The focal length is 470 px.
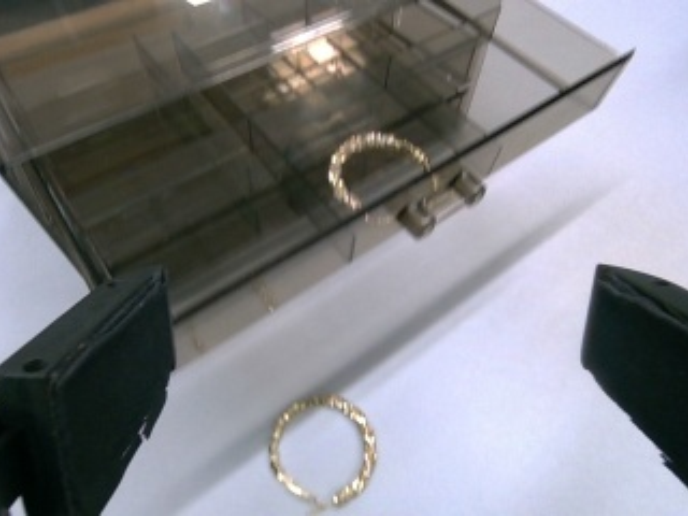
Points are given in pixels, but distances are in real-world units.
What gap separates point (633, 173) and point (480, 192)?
18.4 centimetres

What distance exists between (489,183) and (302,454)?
188 millimetres

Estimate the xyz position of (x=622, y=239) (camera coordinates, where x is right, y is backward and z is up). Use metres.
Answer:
(0.156, -0.266, 0.010)

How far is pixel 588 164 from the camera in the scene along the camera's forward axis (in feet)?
0.977

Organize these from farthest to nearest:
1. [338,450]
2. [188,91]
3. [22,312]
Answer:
1. [22,312]
2. [338,450]
3. [188,91]

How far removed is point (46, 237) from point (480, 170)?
0.226m

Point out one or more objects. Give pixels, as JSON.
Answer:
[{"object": "gold ring", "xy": [323, 448]}]

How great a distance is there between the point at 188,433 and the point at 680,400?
180 mm

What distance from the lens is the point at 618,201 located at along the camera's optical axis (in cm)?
28.2

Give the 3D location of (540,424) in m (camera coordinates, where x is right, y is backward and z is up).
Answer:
(0.086, -0.207, -0.073)

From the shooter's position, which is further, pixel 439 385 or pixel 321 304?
pixel 321 304

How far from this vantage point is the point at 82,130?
0.149 metres

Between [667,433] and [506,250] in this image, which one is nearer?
[667,433]

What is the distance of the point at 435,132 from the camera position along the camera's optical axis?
28.2 centimetres

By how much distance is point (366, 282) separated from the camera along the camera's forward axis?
0.243 m

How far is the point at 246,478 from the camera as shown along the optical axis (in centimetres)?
18.8

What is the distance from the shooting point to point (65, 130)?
15.0cm

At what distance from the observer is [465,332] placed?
23.0 cm
